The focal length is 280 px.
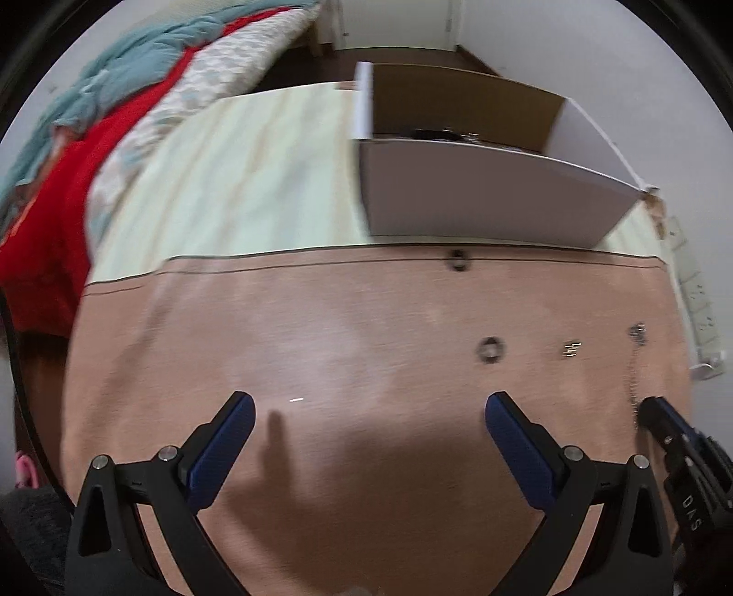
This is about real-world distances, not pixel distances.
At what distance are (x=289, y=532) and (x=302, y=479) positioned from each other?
0.108ft

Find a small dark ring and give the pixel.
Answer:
(489, 350)

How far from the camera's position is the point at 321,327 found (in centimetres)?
14.8

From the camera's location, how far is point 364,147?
0.348 ft

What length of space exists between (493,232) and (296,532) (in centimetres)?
20.3

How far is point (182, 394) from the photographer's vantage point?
0.13m

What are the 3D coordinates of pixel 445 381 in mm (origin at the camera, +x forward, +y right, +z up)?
(135, 38, -35)

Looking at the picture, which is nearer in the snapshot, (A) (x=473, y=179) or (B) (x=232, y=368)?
(A) (x=473, y=179)

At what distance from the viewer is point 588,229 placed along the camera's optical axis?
14.4 cm

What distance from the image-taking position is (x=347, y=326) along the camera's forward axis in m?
0.15

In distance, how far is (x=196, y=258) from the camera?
0.17 m

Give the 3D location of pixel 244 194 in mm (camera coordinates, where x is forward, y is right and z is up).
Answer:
(187, -95, 90)

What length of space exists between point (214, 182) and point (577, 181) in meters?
0.26

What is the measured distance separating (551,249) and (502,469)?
0.15m

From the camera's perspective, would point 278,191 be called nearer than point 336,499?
No

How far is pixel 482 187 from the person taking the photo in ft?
0.41

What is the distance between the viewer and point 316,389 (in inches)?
5.34

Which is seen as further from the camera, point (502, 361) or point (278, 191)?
point (278, 191)
